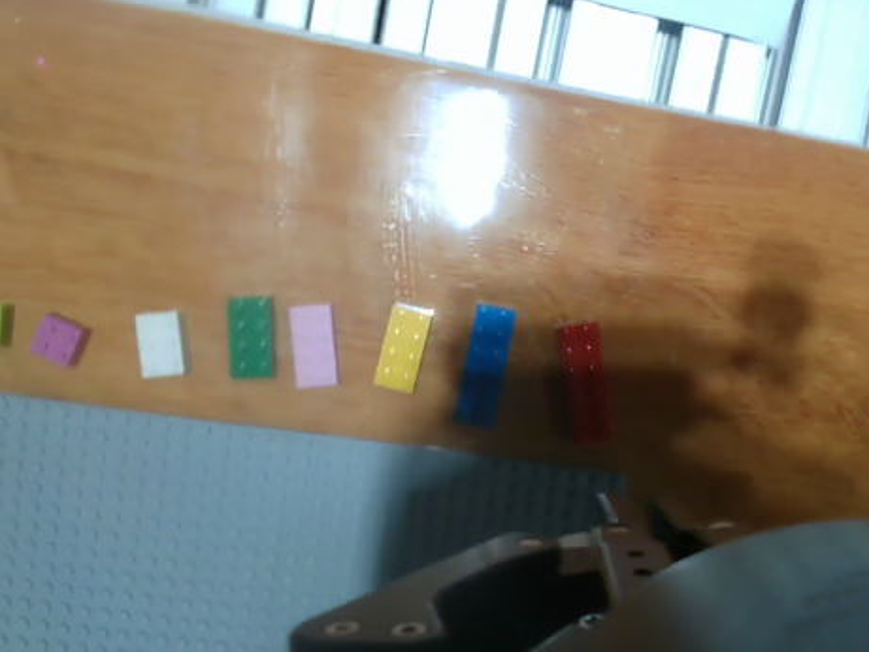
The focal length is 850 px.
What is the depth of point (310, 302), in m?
0.282
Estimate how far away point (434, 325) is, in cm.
28.4
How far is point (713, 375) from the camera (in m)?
0.290
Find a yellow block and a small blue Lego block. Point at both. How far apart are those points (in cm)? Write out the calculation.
Yellow block: pixel (409, 323), depth ~ 28.4 cm
Small blue Lego block: pixel (475, 409), depth ~ 28.4 cm
Difference in the image plane ~ 3.6 cm
Depth difference = 28.4 - 28.4 = 0.0 cm
Total distance = sqrt(difference in the image plane**2 + depth difference**2) = sqrt(3.6**2 + 0.0**2) = 3.6 cm
